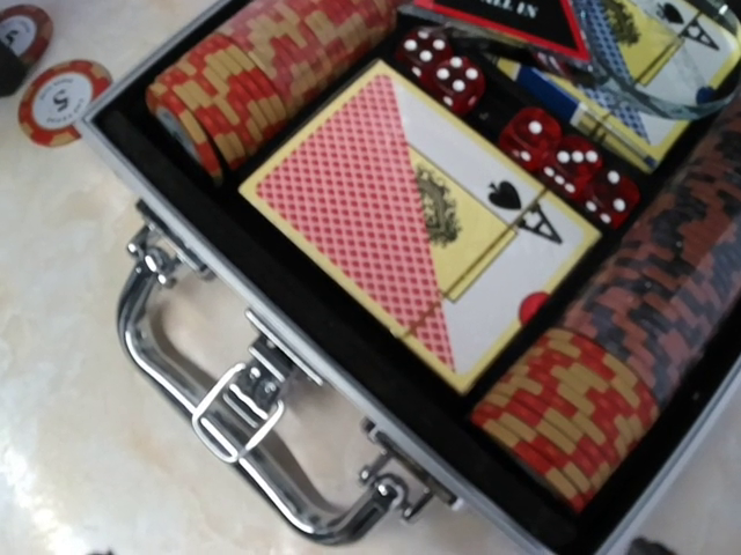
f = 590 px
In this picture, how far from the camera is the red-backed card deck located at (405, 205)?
17.2 cm
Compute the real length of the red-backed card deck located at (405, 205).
8.9 cm
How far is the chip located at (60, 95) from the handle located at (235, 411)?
14.7 cm
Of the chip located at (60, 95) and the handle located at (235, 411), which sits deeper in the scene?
the chip
